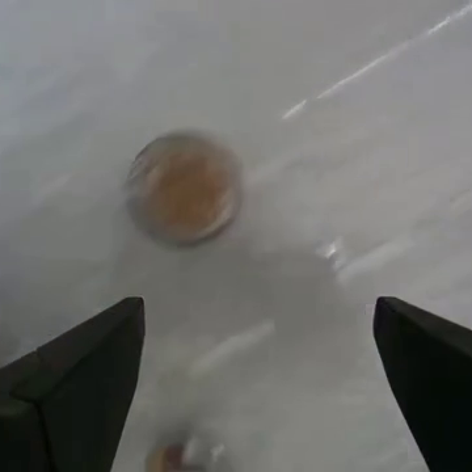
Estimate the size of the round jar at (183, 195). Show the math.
Actual span: about 5.2 cm
Edge pixels: (183, 131), (183, 245)
Span in the image = 245 - 131 = 114 px
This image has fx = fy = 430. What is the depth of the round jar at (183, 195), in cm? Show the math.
Depth = focal length * actual span / span in the image = 430 * 5.2 / 114 = 19.6 cm
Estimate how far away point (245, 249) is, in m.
0.20
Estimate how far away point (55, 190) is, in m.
0.19
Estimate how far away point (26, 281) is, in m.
0.19
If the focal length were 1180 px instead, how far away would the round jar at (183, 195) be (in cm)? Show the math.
Depth = focal length * actual span / span in the image = 1180 * 5.2 / 114 = 53.8 cm
